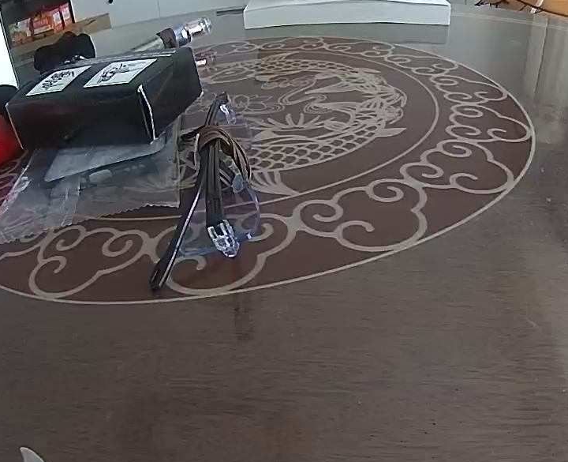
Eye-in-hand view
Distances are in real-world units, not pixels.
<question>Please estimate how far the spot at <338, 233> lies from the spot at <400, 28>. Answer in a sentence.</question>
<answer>I'd say 336 millimetres.</answer>
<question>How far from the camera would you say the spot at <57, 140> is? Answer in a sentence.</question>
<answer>It's about 260 millimetres away.</answer>
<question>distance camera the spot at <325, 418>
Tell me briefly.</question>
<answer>Looks like 123 millimetres.</answer>
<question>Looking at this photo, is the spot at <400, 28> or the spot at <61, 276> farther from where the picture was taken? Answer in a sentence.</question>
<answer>The farther one is the spot at <400, 28>.</answer>
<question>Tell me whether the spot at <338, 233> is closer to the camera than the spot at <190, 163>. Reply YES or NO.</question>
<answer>YES</answer>
